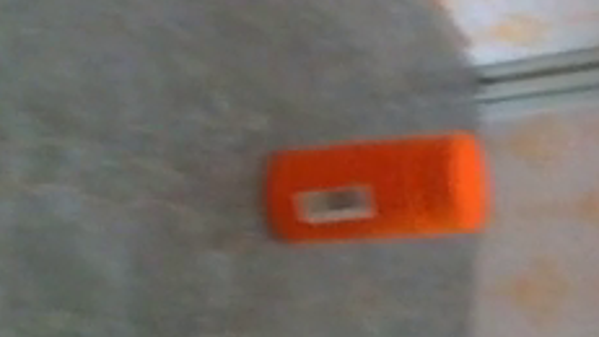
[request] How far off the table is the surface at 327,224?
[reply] approximately 3.5 cm
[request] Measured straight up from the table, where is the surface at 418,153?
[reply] approximately 9.0 cm
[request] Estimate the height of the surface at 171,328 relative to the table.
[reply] approximately 0.0 cm
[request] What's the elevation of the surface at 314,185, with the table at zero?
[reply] approximately 3.2 cm
